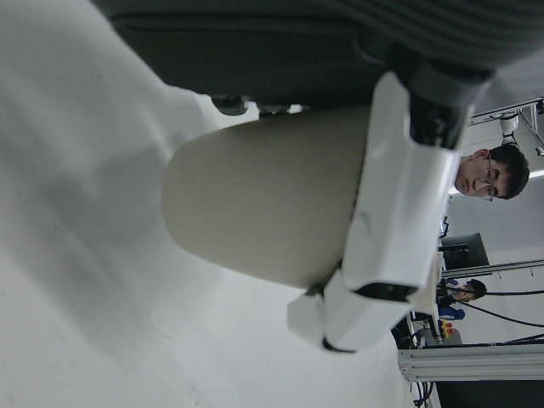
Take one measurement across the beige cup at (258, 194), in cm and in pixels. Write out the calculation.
True size ≈ 5.2 cm
Edges: (243, 272), (274, 117)
Size in the image = √((274 − 243)² + (272 − 117)²) = 158 px
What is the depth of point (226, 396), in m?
0.245
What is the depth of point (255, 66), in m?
0.086
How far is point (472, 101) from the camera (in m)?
0.071
